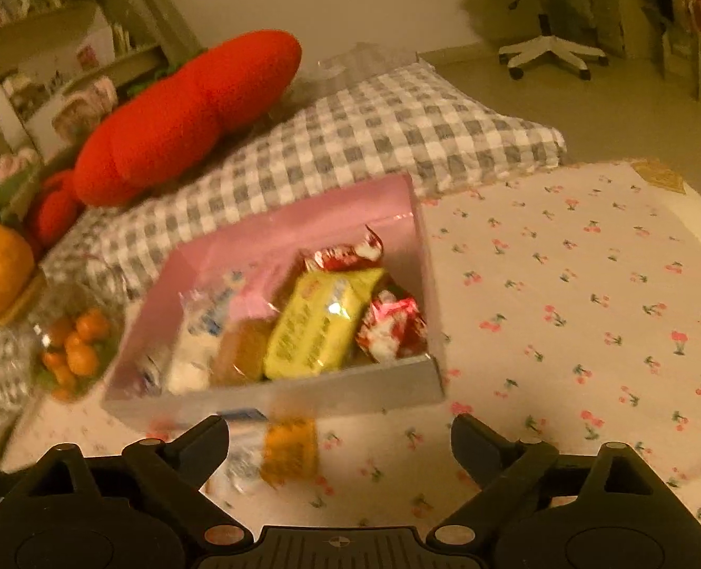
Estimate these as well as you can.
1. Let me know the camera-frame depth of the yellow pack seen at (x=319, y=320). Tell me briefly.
9.1 inches from the camera.
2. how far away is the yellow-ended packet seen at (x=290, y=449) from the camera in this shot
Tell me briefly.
Depth: 8.2 inches.
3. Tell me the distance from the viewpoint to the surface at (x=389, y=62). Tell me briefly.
The depth is 22.0 inches.
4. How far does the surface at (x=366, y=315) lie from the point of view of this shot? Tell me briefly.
The depth is 9.3 inches.
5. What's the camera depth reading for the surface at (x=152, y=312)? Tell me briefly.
Close to 13.0 inches.
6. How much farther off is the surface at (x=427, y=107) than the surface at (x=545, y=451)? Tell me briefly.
Looks like 11.5 inches.
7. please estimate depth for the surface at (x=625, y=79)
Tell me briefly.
Its depth is about 48.8 inches.
